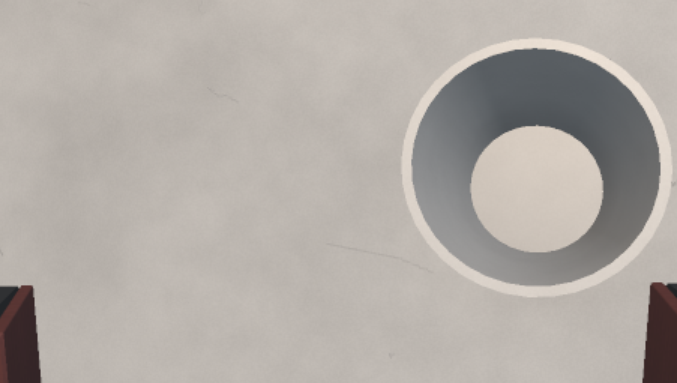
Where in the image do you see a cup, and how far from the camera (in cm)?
(536, 167), 36.9 cm

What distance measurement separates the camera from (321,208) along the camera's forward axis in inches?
15.27

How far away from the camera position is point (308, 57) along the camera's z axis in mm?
394

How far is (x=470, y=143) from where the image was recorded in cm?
35.5

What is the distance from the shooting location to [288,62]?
0.40 metres

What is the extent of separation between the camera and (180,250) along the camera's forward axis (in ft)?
1.31
